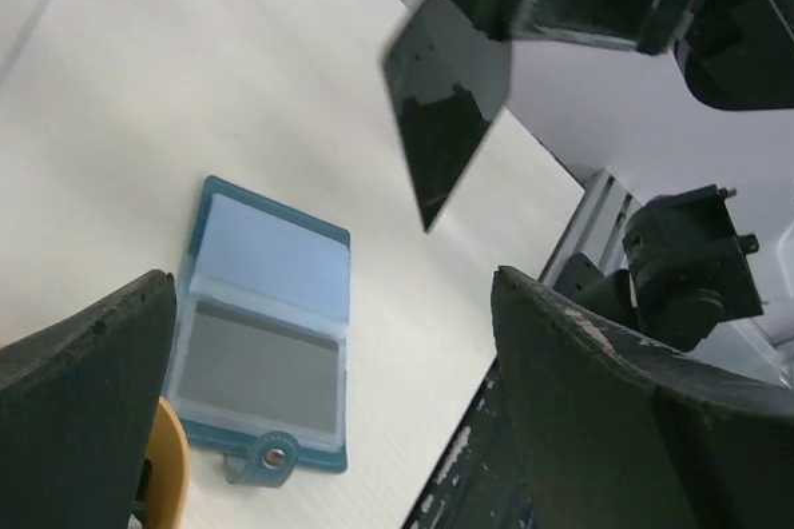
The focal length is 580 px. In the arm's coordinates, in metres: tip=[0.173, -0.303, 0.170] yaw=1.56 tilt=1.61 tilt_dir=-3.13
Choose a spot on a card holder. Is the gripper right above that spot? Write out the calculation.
Card holder: pixel (257, 368)
Going straight down, the gripper lands at: (182, 433)
Error right in the image ~ 0.040 m
Error up in the image ~ 0.052 m
Image right, in the arm's axes = (cos(yaw), sin(yaw)) = (cos(1.56), sin(1.56)) = (0.011, 1.000)
Image up, in the arm's axes = (-sin(yaw), cos(yaw)) = (-1.000, 0.011)
Move = error right * image right + error up * image up = 0.040 * (0.011, 1.000) + 0.052 * (-1.000, 0.011) = (-0.052, 0.041) m
Target = tip + move = (0.173, -0.303) + (-0.052, 0.041) = (0.121, -0.262) m
Distance to move = sqrt((-0.052)**2 + 0.041**2) = 0.066 m
Lined up (within 0.02 m)? 0.066 >= 0.02, so no
